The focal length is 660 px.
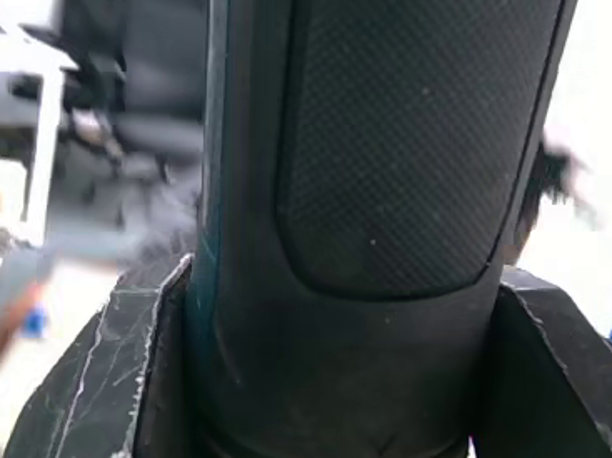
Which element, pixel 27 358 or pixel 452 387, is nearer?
pixel 452 387

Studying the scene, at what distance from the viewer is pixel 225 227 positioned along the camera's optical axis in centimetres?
6.5

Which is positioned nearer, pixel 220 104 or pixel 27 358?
pixel 220 104

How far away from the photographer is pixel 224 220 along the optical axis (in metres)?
0.065

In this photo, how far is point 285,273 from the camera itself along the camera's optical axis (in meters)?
0.064

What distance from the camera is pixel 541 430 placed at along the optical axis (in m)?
0.069

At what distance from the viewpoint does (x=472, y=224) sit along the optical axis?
0.065 m

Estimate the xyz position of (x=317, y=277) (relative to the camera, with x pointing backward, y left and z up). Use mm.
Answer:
(-64, -1, -5)

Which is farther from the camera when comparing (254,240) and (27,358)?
(27,358)

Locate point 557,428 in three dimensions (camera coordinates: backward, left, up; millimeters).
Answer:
(-66, -25, -20)

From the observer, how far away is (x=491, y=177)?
6.3 centimetres

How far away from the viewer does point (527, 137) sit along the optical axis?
0.063 meters

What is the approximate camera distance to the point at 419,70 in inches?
2.23

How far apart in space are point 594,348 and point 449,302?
0.052 ft

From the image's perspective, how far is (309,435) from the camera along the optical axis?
7.3 cm

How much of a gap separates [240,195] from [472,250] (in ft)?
0.078

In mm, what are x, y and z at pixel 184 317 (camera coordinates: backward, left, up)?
(-80, 15, -11)
